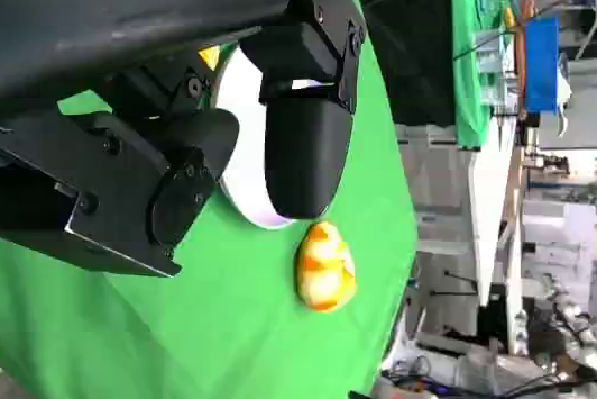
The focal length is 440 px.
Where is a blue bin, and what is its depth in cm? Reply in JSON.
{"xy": [542, 29], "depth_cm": 106.3}
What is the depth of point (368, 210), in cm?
70.7
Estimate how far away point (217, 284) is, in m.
0.39
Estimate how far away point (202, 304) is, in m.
0.38
